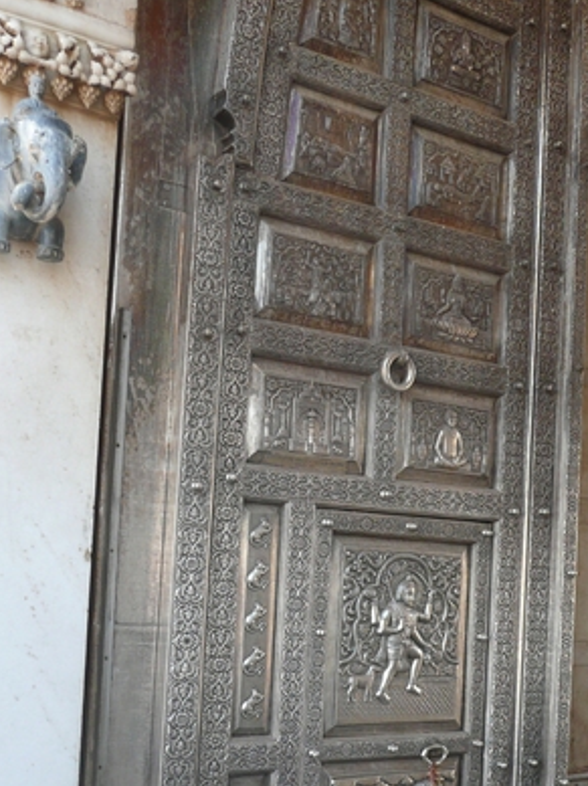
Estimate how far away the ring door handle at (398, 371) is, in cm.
296.1
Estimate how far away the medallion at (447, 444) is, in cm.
308.3
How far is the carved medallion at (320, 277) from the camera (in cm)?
285.2
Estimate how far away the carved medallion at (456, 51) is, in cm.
314.0
